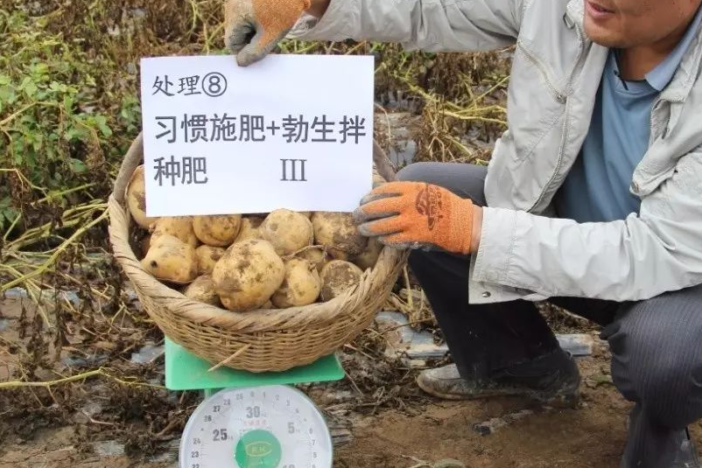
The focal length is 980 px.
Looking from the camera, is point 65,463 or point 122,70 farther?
point 122,70

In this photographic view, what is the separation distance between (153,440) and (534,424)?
0.95 m

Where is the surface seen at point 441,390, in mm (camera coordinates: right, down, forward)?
(239, 412, 2590)

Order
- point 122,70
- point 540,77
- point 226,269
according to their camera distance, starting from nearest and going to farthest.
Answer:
point 226,269 < point 540,77 < point 122,70

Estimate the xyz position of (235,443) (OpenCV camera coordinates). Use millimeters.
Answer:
(-229, 415, 1987)

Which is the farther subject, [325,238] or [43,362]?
[43,362]

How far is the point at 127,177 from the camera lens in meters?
2.05

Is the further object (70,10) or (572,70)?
(70,10)

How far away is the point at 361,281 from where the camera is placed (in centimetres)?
180

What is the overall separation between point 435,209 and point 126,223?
24.6 inches

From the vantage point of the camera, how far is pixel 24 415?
2.42 meters

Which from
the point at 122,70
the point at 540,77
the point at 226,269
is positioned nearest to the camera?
the point at 226,269

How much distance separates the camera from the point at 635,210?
208 cm

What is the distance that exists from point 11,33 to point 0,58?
0.31m

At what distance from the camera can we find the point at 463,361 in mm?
2526

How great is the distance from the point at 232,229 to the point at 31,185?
114 cm

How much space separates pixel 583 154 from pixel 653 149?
0.24 metres

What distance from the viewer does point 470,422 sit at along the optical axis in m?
2.52

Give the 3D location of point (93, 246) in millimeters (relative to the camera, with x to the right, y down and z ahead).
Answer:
(-755, 35, 2950)

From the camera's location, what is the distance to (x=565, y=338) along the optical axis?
2817mm

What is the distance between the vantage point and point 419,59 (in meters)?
3.72

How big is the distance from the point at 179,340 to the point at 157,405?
0.64m

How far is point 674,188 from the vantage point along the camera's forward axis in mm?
1860
